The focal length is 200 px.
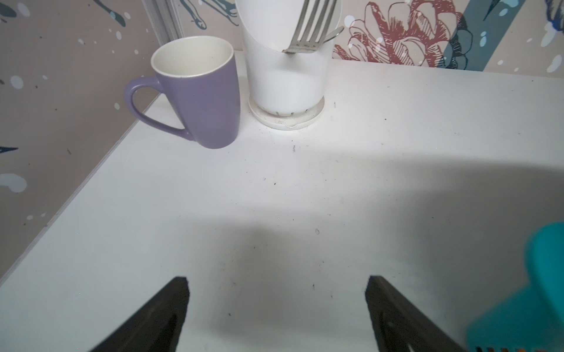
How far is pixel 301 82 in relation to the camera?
23.1 centimetres

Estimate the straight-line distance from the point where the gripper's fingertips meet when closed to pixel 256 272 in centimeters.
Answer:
9.7

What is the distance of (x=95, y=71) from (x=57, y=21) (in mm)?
60

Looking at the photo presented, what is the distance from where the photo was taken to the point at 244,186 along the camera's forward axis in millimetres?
236

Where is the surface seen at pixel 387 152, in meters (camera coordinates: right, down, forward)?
(0.146, -0.025, 0.266)

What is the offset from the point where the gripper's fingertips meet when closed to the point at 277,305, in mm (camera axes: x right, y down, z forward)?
(-2, 55, 72)

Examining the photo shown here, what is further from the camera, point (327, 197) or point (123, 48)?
point (123, 48)

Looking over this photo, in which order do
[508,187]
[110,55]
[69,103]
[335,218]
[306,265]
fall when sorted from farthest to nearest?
[110,55], [69,103], [508,187], [335,218], [306,265]

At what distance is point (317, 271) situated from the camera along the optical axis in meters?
0.182

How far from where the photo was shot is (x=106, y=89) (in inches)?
12.30

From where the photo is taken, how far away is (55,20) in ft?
0.803

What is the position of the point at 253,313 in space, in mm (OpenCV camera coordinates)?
(-21, 110, 164)

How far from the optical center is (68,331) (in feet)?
0.519

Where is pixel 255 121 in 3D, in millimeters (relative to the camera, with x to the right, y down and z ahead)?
(-37, -74, 302)

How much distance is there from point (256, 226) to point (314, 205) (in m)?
0.067

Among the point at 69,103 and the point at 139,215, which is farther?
the point at 69,103

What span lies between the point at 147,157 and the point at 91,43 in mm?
186

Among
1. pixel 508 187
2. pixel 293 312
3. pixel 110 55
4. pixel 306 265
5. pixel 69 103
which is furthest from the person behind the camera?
pixel 110 55

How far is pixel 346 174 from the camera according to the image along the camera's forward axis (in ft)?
0.808

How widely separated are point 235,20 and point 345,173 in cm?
37.0

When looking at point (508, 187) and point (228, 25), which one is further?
point (228, 25)

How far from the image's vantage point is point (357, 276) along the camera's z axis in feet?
0.591

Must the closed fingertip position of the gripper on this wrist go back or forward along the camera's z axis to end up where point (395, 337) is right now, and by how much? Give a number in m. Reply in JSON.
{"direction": "back", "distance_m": 0.019}

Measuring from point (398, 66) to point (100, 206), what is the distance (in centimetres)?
53.5

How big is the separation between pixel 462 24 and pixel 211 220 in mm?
522

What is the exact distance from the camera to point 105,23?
300 mm

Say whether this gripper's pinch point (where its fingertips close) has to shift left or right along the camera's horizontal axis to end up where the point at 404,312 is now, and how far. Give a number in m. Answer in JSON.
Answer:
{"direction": "right", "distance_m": 0.044}
